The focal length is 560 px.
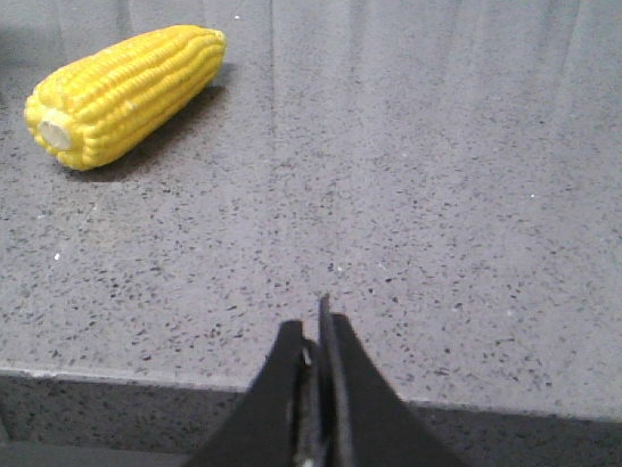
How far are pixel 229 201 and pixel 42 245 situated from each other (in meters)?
0.083

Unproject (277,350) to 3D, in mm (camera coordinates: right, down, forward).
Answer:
(-6, 20, 98)

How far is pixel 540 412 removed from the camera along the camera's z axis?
17.8 cm

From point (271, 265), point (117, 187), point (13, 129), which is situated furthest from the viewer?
point (13, 129)

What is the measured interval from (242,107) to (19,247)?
0.563ft

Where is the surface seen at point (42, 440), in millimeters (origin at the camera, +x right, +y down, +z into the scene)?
(-93, 71, 199)

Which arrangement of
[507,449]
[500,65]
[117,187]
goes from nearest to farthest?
[507,449] → [117,187] → [500,65]

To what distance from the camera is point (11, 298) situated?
0.210 m

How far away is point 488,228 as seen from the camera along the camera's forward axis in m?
0.256

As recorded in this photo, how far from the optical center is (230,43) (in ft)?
1.536

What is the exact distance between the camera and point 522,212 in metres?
0.267

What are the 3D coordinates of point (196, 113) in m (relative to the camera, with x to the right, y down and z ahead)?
(-0.072, -0.076, 0.351)

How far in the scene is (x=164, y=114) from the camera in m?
0.313

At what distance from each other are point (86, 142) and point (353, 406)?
0.226 meters

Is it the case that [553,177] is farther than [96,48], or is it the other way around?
[96,48]

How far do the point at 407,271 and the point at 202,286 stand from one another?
82 millimetres

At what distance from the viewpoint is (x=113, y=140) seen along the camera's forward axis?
270 millimetres

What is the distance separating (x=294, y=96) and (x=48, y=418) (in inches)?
9.98

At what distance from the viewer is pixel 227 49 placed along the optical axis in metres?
0.457

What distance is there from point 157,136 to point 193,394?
18.6 centimetres

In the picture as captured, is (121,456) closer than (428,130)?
Yes

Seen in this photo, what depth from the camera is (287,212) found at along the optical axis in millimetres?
262
